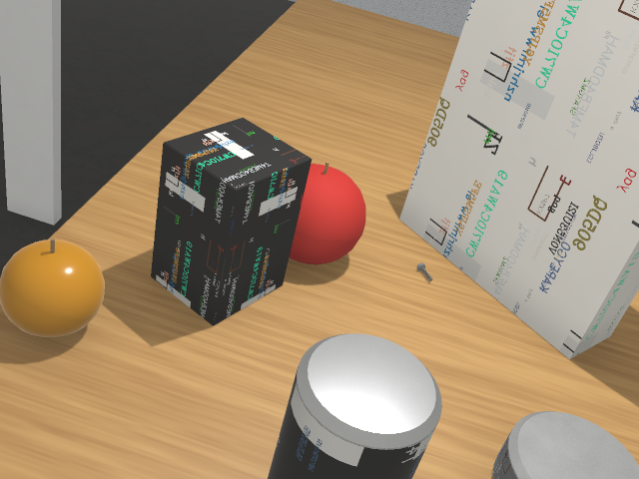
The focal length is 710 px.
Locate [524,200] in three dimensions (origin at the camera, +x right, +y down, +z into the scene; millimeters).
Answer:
(157, -30, 542)

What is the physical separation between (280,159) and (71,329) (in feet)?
0.56

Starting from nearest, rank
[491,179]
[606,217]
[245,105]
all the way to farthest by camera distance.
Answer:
[606,217]
[491,179]
[245,105]

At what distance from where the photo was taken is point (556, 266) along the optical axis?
1.749ft

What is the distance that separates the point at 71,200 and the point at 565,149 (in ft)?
5.58

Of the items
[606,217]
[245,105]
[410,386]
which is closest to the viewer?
[410,386]

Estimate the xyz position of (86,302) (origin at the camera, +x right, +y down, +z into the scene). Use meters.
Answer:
(-0.143, 0.039, 0.432)

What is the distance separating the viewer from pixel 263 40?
3.129 feet

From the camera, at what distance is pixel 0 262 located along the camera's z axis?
5.593 feet

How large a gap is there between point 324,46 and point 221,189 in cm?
60.3

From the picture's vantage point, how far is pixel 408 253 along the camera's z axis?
2.015 feet

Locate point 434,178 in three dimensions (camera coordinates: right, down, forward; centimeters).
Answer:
(10.0, -5.3, 61.0)

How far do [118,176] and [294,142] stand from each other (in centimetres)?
19.6

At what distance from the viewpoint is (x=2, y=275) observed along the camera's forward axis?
42.9 cm

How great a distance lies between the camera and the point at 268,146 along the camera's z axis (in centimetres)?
47.9

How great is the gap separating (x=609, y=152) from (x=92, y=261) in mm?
350

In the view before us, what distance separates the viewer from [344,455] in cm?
29.1

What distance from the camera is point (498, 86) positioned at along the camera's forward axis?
538 millimetres

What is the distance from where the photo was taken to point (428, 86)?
3.100 feet

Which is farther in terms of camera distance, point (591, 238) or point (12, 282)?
point (591, 238)

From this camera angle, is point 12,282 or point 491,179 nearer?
point 12,282

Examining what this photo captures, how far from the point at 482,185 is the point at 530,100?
0.267ft

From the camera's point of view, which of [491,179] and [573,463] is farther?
[491,179]
